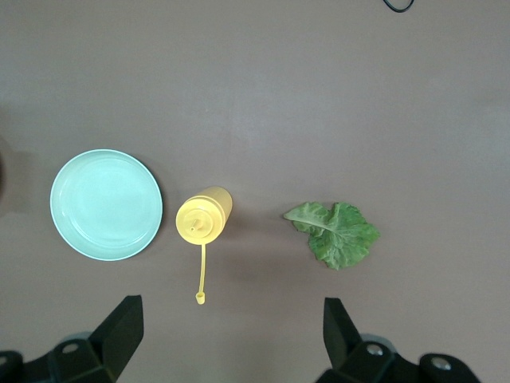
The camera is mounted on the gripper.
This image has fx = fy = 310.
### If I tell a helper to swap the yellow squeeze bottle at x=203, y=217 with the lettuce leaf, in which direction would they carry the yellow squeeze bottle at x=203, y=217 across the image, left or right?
right

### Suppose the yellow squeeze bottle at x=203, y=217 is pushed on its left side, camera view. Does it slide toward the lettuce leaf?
yes

